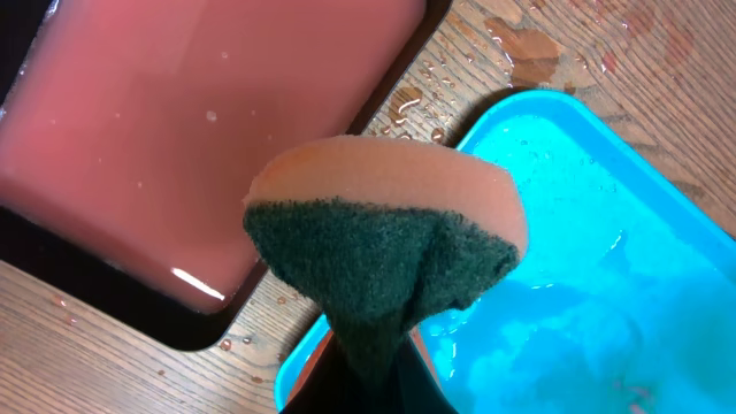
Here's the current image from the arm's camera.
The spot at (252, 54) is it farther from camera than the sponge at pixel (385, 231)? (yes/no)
yes
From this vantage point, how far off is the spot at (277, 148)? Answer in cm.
approx. 23.4 centimeters
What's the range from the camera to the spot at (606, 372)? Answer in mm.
approx. 296 millimeters
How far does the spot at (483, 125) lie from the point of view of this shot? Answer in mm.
approx. 233 millimeters
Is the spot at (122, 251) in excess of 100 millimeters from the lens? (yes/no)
yes
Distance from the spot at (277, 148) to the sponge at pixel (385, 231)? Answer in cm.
approx. 18.4 centimeters
